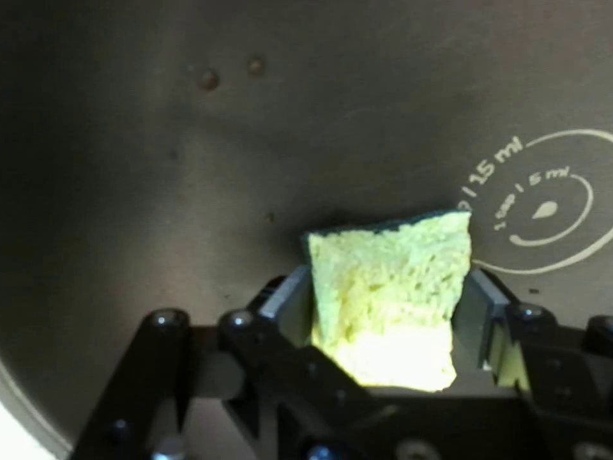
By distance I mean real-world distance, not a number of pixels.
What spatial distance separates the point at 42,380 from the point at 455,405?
0.425 ft

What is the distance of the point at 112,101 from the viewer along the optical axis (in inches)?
4.90

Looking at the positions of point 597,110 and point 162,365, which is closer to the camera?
point 162,365

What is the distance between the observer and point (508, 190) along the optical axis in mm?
156

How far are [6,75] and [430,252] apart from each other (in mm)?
125

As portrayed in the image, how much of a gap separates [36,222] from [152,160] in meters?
0.04

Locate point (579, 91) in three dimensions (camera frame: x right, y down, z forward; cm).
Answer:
(7.8, -4.0, 13.7)

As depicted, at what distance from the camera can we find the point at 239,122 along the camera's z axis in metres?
0.13

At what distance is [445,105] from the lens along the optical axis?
13.5 centimetres

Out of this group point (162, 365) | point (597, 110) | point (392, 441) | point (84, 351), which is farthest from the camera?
point (84, 351)

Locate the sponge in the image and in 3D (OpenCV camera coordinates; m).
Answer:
(390, 296), at (0.026, 0.021, 0.149)

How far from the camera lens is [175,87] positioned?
0.12 meters

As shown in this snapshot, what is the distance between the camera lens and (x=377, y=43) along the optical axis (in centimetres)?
12.3

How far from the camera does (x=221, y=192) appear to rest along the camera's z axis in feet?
0.48

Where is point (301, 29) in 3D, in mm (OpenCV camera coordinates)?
(-1, -51, 119)

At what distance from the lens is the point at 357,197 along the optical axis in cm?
15.2

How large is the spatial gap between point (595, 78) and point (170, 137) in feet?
0.40

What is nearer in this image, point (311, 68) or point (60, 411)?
point (311, 68)
